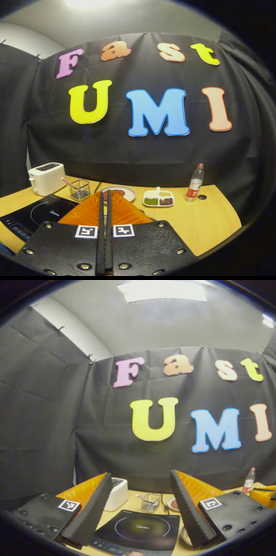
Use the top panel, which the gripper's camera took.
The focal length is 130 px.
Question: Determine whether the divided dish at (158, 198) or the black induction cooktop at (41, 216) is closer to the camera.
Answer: The black induction cooktop.

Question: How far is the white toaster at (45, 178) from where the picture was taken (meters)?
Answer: 0.445m.

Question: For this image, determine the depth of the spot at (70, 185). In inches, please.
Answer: 18.7in.

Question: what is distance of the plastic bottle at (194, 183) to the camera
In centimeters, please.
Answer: 51.1cm.

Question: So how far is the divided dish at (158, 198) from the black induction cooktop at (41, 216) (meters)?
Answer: 0.526m.

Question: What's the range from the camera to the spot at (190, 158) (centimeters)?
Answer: 67.2cm.

